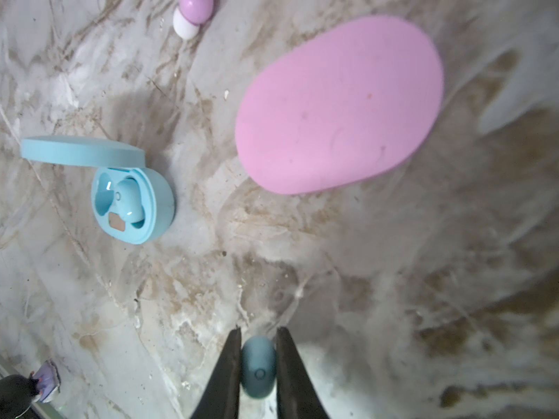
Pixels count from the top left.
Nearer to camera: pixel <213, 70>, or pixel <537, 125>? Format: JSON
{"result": "pixel <537, 125>"}
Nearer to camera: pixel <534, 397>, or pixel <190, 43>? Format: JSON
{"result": "pixel <534, 397>"}
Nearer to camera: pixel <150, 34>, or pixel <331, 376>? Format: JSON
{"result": "pixel <331, 376>"}
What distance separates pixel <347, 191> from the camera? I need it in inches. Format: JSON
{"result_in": 3.6}
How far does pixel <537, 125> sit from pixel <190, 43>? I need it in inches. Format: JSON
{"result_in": 5.4}
